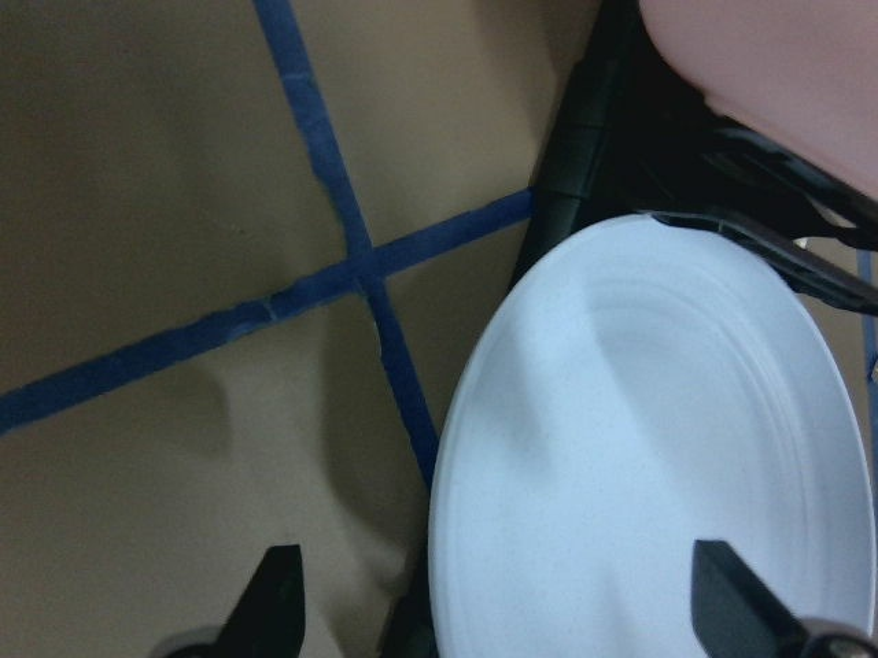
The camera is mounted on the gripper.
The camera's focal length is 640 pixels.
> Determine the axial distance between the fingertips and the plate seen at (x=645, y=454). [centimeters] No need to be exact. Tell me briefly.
It's 8 centimetres.
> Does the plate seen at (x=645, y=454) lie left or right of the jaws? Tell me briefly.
It's right for the plate seen at (x=645, y=454).
